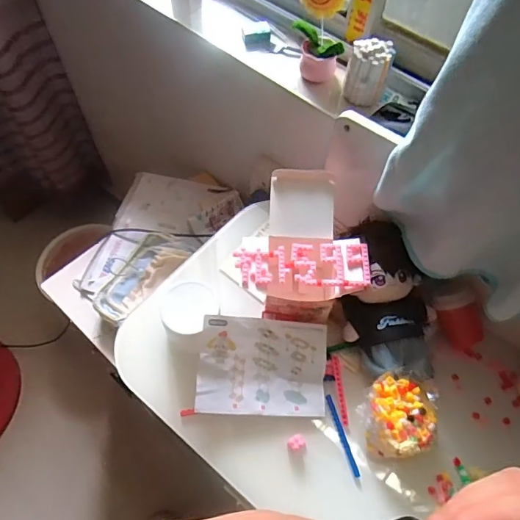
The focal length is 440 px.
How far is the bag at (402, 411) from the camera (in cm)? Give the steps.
Opposite edges: (388, 373), (388, 459)
True size ≈ 10.8 cm
Size in the image = 459 - 373 = 86 px
Distance = focal length · true size / size in the image = 440 · 10.8 / 86 = 55.3 cm
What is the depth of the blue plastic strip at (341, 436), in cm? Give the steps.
Opposite edges: (327, 394), (357, 479)
True size ≈ 11.6 cm
Size in the image = √((357 - 327)² + (479 - 394)²) = 90 px
Distance = focal length · true size / size in the image = 440 · 11.6 / 90 = 56.7 cm
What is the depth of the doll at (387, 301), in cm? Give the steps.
Opposite edges: (377, 220), (376, 377)
True size ≈ 21.9 cm
Size in the image = √((377 - 376)² + (377 - 220)²) = 157 px
Distance = focal length · true size / size in the image = 440 · 21.9 / 157 = 61.4 cm
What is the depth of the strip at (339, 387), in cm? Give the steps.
Opposite edges: (335, 355), (345, 427)
True size ≈ 9.7 cm
Size in the image = √((345 - 335)² + (427 - 355)²) = 73 px
Distance = focal length · true size / size in the image = 440 · 9.7 / 73 = 58.5 cm
